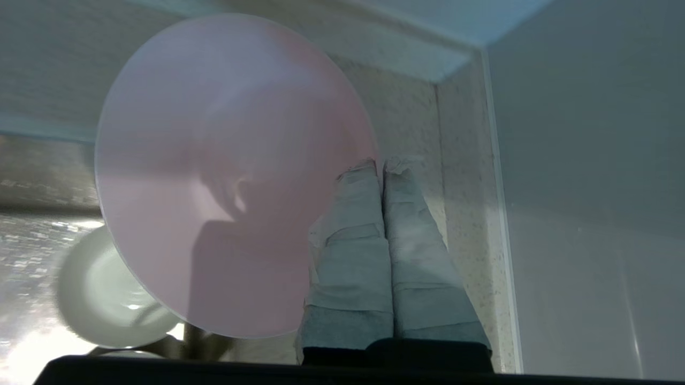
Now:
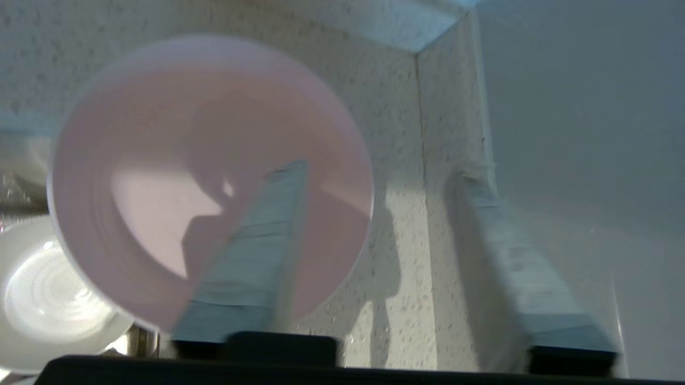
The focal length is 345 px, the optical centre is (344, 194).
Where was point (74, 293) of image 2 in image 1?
[134, 286]
